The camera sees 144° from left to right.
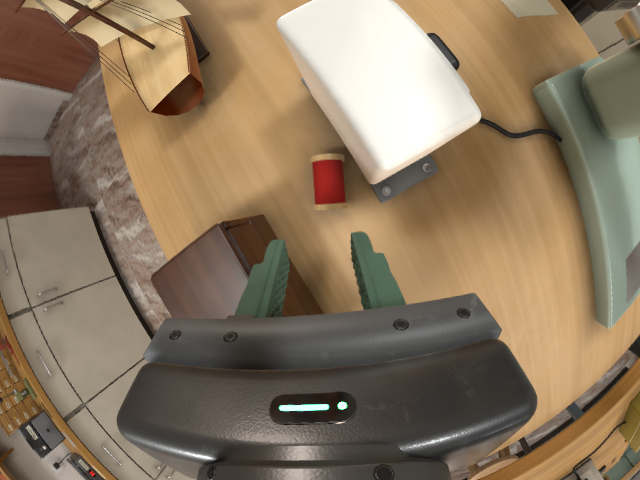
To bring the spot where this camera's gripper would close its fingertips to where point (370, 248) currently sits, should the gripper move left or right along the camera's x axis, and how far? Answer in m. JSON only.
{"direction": "right", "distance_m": 0.028}

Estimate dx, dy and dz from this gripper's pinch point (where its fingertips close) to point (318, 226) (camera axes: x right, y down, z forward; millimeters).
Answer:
(-1, -20, 97)

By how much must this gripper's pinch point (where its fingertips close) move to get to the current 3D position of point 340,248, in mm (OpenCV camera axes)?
(22, 3, 97)

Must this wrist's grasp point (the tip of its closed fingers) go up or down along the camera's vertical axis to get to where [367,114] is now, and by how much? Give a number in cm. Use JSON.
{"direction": "up", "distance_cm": 6.9}

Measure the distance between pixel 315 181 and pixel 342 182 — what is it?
2.5 centimetres

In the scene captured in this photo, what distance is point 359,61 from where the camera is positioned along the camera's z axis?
0.110 meters

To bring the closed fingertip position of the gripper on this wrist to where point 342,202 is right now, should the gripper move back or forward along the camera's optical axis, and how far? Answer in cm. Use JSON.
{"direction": "forward", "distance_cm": 6.5}

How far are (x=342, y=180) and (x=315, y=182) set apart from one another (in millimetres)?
25

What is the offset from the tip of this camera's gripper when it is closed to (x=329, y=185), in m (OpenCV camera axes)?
(0.009, -0.054, 0.058)

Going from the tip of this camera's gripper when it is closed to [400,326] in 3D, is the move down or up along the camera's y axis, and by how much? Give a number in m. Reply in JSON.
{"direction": "down", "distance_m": 0.018}

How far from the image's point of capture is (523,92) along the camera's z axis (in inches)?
7.74

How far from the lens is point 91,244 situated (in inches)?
43.71

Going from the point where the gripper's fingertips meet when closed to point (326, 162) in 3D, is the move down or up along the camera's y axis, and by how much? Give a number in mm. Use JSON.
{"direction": "up", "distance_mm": 75}

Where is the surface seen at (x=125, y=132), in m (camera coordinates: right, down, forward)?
(-0.293, -0.162, 0.281)

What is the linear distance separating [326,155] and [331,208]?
0.048 m

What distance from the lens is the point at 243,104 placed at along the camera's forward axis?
251 millimetres

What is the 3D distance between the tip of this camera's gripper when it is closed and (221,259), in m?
0.074

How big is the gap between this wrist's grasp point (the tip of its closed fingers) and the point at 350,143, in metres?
0.084

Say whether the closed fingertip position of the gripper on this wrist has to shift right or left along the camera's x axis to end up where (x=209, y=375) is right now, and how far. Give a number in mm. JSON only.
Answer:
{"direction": "left", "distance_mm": 28}

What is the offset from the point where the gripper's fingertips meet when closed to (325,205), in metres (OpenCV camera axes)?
(0.005, -0.037, 0.060)
